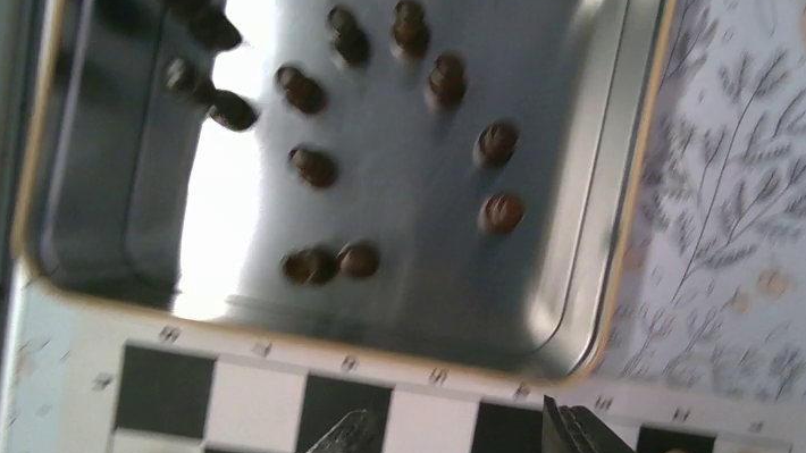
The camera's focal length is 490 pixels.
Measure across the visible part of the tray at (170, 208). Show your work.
Physical size ≈ 18.3 cm
Opposite edges: (40, 84), (634, 189)
Size in the image = √((634 - 40)² + (189 - 84)²) = 603 px
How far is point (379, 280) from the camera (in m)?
0.203
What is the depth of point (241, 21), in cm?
19.2
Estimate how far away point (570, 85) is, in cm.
20.4
